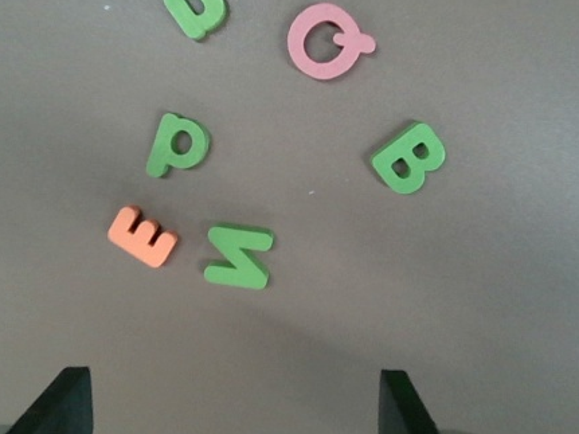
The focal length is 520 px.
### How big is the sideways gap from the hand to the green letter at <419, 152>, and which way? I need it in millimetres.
right by 82mm

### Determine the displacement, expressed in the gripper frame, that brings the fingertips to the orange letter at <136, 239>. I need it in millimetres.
left by 56mm / up by 36mm / forward by 100mm

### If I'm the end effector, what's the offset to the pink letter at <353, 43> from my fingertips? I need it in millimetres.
right by 49mm / up by 127mm / forward by 78mm

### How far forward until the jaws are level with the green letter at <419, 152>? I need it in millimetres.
89mm

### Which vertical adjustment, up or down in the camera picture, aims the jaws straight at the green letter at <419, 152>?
up

